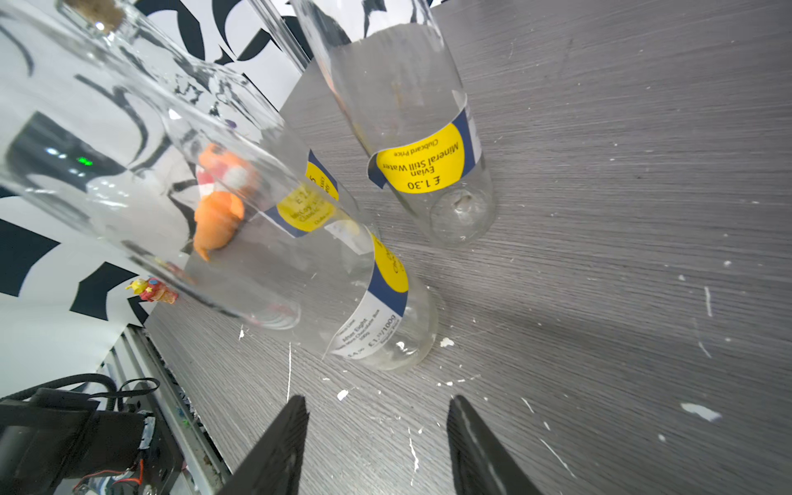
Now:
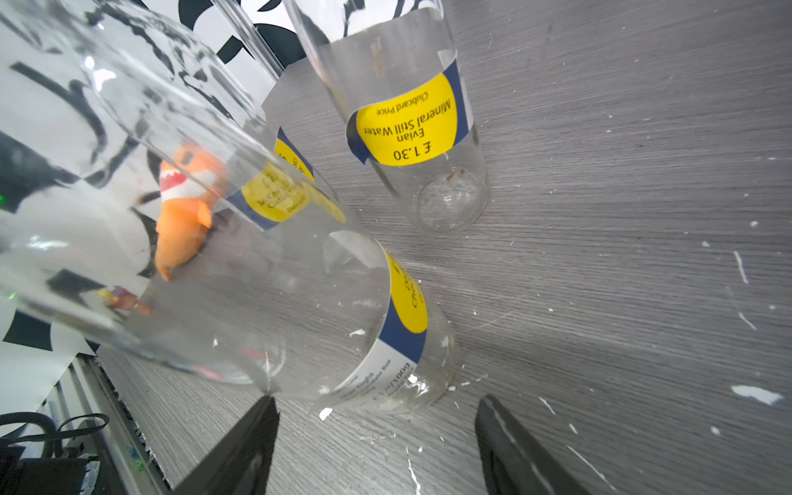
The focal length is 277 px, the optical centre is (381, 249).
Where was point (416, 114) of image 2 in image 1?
[427, 156]
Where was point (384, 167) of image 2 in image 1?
[400, 192]
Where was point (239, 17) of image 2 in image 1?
[267, 10]
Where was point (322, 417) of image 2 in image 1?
[339, 398]
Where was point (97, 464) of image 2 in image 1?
[153, 419]
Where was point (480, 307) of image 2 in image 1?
[479, 315]
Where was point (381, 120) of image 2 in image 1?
[398, 160]
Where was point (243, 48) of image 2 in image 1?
[270, 41]
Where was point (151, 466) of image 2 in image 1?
[195, 425]
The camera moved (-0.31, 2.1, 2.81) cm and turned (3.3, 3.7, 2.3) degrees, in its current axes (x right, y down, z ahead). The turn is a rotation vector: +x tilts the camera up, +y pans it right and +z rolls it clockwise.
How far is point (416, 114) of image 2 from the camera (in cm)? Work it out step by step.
In image 1: (427, 156)
Lens distortion: small, but non-square pixels can throw off triangulation
Depth by eye ≈ 13.5 cm
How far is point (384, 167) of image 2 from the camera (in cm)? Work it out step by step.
In image 1: (400, 192)
Lens distortion: small
Without the rotation = (400, 192) rotated by (-3.3, -3.7, -2.3) degrees = (380, 208)
Shift in y = 208 − 167 = 41 px
Pixels from centre = 208 − 249 = -41 px
Depth = (focal length × move down − pixels from centre × move ahead) / shift = (277 × 2.1 − (-41) × 2.81) / 41 = (581.7 − (-115.21)) / 41 = 696.91 / 41 = 17.0 cm
